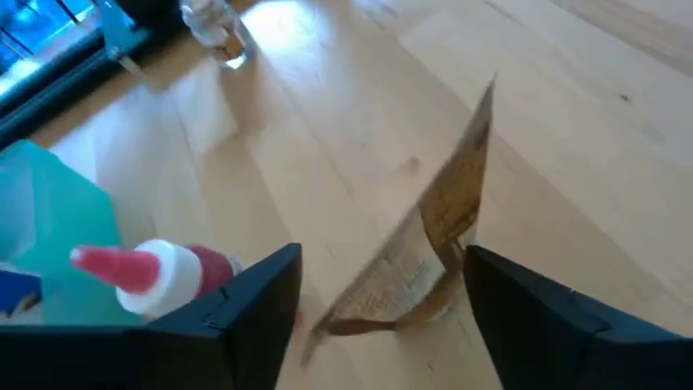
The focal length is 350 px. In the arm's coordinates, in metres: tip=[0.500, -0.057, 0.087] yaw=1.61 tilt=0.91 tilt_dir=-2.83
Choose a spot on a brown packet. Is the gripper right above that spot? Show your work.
Brown packet: at (403, 291)
Where the gripper would land: (388, 267)
Gap right in the picture ≈ 0.001 m
Gap up in the picture ≈ -0.004 m
Picture right, in the arm's axes = (cos(yaw), sin(yaw)) = (cos(1.61), sin(1.61)) = (-0.039, 0.999)
Picture up, in the arm's axes = (-sin(yaw), cos(yaw)) = (-0.999, -0.039)
Move = gap right × picture right + gap up × picture up = 0.001 × (-0.039, 0.999) + (-0.004) × (-0.999, -0.039) = (0.004, 0.001) m
Target = tip + move = (0.500, -0.057) + (0.004, 0.001) = (0.504, -0.056) m
Length of the move = √(0.004² + 0.001²) = 0.004 m
Lined up (within 0.02 m)? 0.004 < 0.02, so yes
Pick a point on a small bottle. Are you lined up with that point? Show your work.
Small bottle: at (162, 274)
Where the gripper would land: (388, 267)
Gap right in the picture ≈ -0.078 m
Gap up in the picture ≈ 0.000 m
Picture right, in the arm's axes = (cos(yaw), sin(yaw)) = (cos(1.61), sin(1.61)) = (-0.039, 0.999)
Picture up, in the arm's axes = (-sin(yaw), cos(yaw)) = (-0.999, -0.039)
Move = gap right × picture right + gap up × picture up = -0.078 × (-0.039, 0.999) + 0.000 × (-0.999, -0.039) = (0.003, -0.078) m
Target = tip + move = (0.500, -0.057) + (0.003, -0.078) = (0.503, -0.135) m
Length of the move = √(0.003² + (-0.078)²) = 0.078 m
Lined up (within 0.02 m)? 0.078 ≥ 0.02, so no
